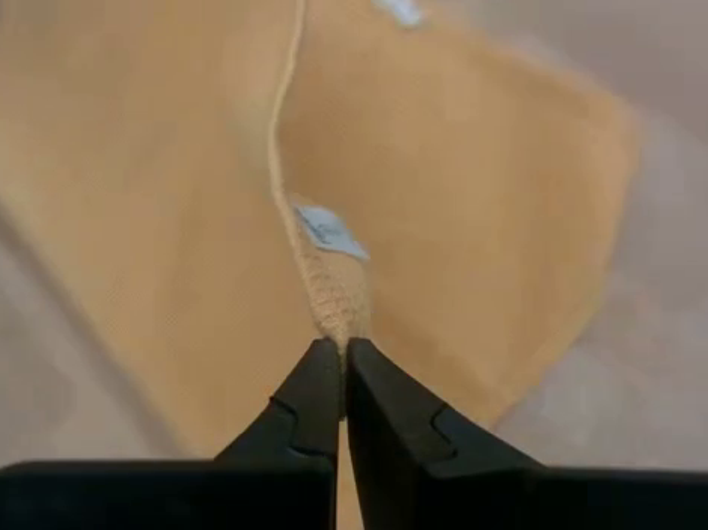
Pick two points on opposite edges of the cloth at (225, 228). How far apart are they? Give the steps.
Real size ≈ 46.2 cm
Opposite edges: (15, 228), (615, 228)
Size in the image = 615 - 15 = 600 px
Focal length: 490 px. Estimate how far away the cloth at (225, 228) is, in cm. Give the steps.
Distance from the camera = focal length · real size / size in the image = 490 · 46.2 / 600 = 37.7 cm
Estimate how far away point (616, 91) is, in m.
0.309
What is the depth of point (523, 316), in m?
0.303
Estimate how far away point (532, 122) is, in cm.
32.1
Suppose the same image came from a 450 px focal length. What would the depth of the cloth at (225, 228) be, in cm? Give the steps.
Distance from the camera = focal length · real size / size in the image = 450 · 46.2 / 600 = 34.6 cm
